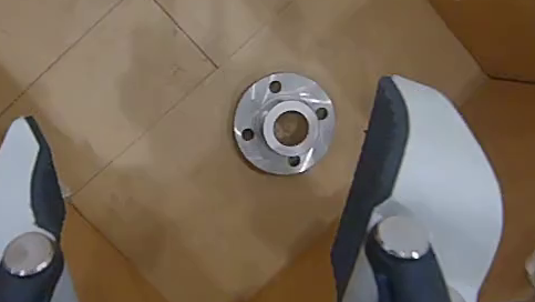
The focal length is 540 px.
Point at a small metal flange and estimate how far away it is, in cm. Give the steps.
Position in the image: (283, 124)
Edges: (284, 72), (284, 174)
Size in the image = 174 - 72 = 102 px
Actual size ≈ 5.7 cm
Depth = focal length * actual size / size in the image = 540 * 5.7 / 102 = 30.2 cm
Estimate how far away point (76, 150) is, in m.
0.30
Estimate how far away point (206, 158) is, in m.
0.31
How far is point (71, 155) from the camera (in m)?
0.30
